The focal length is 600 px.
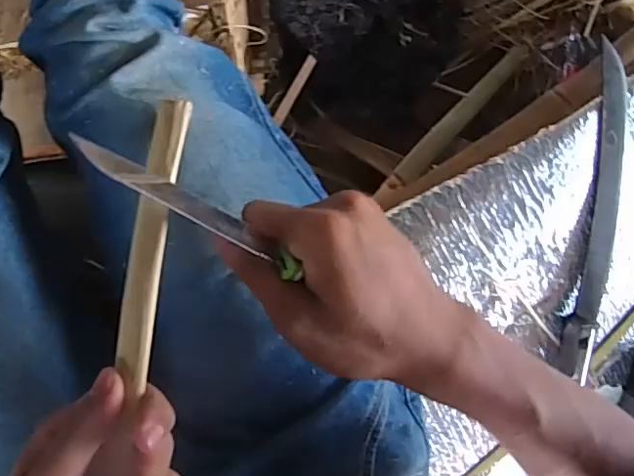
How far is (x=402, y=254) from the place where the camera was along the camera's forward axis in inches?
10.77

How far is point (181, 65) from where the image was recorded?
36.8 cm

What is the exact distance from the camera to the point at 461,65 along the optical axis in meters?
0.924

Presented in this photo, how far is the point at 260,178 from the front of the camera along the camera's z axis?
14.39 inches

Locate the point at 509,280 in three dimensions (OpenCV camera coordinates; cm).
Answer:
(17.3, 3.7, 52.0)

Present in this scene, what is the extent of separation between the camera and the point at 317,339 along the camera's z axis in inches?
10.10

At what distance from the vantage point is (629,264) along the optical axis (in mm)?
559

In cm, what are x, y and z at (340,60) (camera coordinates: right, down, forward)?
(3.3, -22.2, 73.3)

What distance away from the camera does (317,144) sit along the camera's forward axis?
91.1 cm

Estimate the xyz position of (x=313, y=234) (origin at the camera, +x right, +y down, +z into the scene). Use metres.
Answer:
(-0.001, -0.001, 0.253)

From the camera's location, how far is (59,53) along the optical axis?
0.350m

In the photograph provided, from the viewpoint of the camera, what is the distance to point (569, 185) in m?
0.530
